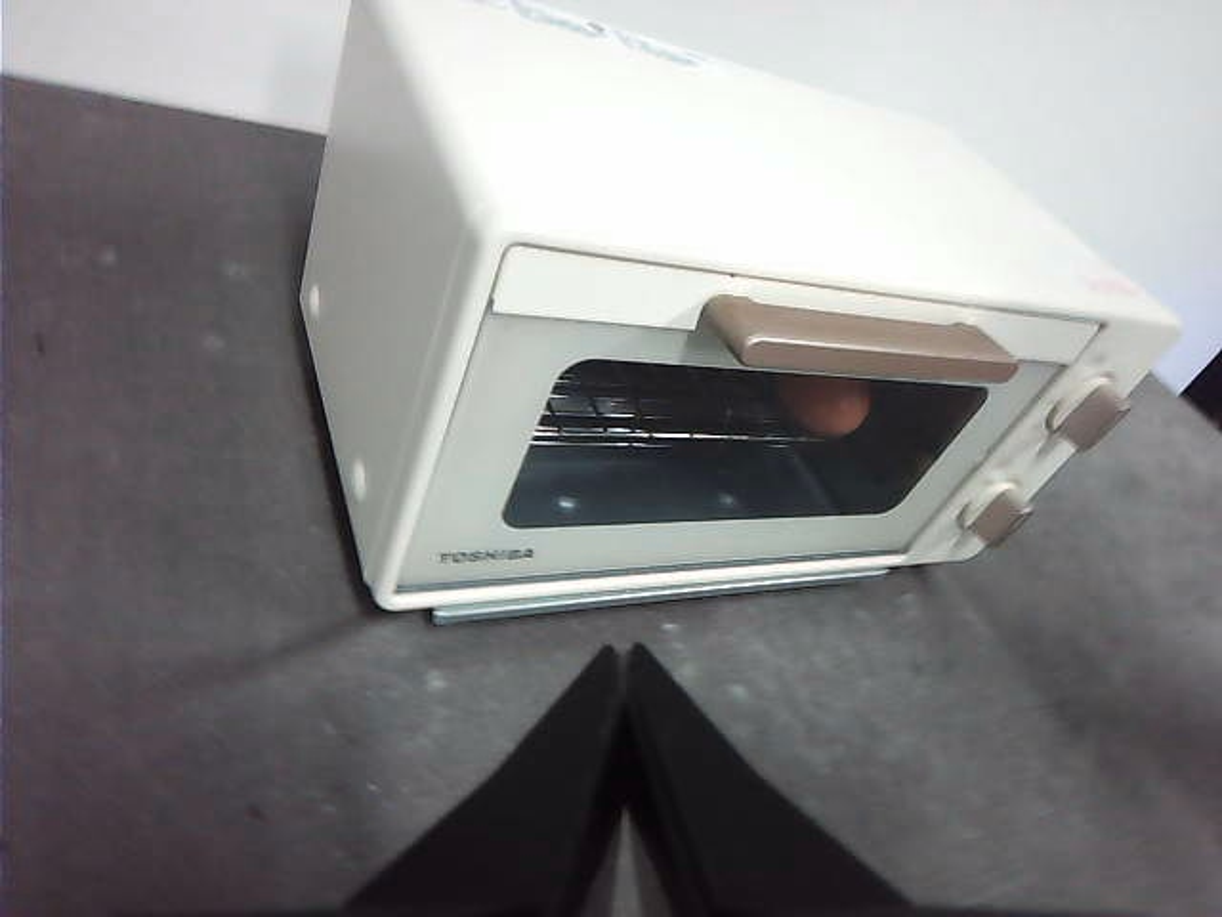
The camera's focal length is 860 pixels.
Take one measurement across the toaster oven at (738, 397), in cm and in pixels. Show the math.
True size ≈ 26.6 cm
Endpoints: (738, 67), (738, 589)
Size in pixels = 589 - 67 = 522 px
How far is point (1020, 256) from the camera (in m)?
0.391
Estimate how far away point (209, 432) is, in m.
0.414
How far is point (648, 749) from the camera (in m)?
0.090
